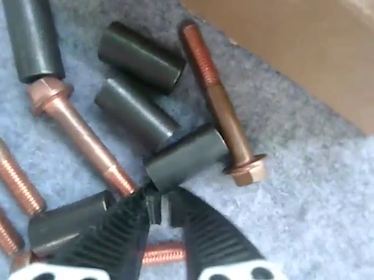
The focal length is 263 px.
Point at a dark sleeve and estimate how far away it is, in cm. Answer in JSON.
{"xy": [187, 156], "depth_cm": 11.0}
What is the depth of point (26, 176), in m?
0.12
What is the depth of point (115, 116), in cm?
11.2
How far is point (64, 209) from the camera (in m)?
0.12
